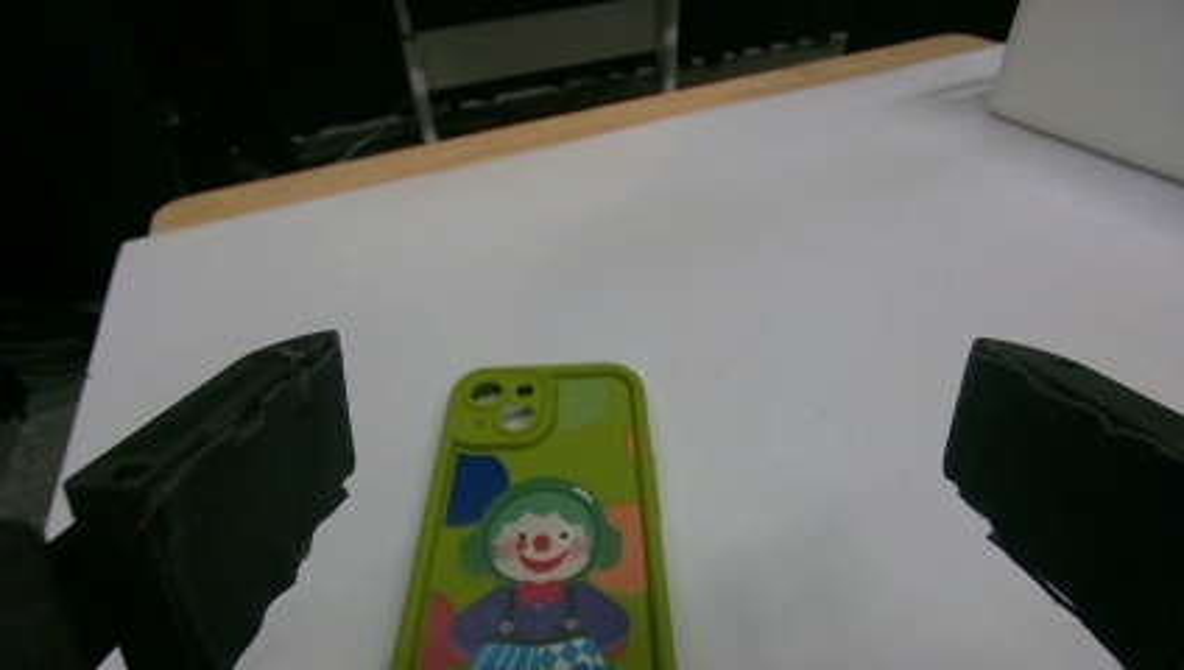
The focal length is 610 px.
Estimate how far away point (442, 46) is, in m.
1.59
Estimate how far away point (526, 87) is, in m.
2.17
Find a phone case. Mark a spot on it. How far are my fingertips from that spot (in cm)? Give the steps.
Where the fingertips would meet: pixel (643, 376), depth ≈ 11.4 cm
Phone case: pixel (537, 593), depth ≈ 17.5 cm
Ahead = object depth − fingertip depth = 17.5 − 11.4 = 6.1 cm
Right of the fingertips ≈ -2.5 cm
Down from the fingertips ≈ 6.7 cm
Total distance = √(ahead² + right² + down²) = √(6.1² + (-2.5)² + 6.7²) = 9.4 cm
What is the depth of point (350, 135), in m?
2.01
